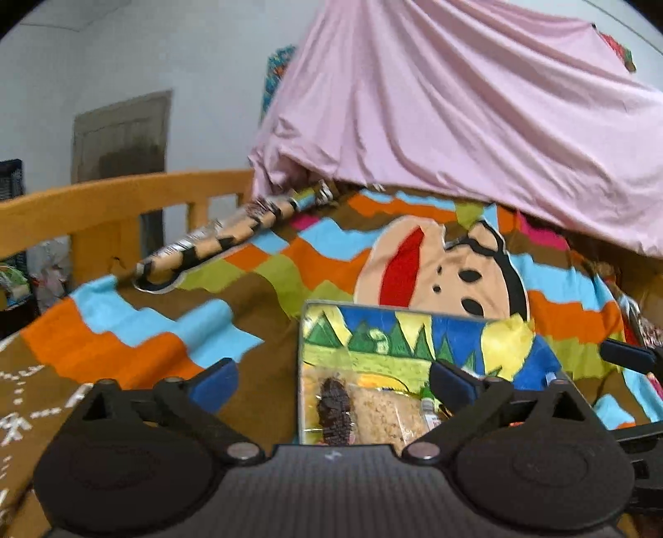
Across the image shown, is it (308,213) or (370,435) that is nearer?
(370,435)

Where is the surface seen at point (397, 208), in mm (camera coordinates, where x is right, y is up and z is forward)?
(131, 162, 613)

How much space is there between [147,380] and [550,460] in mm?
229

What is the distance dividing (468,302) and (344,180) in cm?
47.7

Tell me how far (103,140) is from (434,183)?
1.686 m

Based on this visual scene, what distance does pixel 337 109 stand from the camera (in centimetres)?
75.9

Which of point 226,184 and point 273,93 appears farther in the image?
point 273,93

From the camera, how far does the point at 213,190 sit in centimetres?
56.6

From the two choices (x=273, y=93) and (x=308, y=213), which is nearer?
(x=308, y=213)

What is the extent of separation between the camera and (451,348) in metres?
0.396

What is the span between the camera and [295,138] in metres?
0.699

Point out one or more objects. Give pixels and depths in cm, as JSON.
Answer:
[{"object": "dark brown wrapped snack", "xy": [333, 407], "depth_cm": 22.5}, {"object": "wooden rail", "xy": [103, 206], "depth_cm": 30.8}, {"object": "patterned blanket", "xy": [165, 331], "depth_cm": 21.8}, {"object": "pink sheet", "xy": [476, 123], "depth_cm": 64.8}]

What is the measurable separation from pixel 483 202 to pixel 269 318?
562mm

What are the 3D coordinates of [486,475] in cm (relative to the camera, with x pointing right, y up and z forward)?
(3.0, -3.7, 4.7)

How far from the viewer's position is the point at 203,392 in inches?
4.06

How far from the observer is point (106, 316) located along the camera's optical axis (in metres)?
0.257

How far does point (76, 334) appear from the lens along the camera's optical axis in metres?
0.216

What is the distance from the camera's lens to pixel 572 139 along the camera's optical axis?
0.508 meters
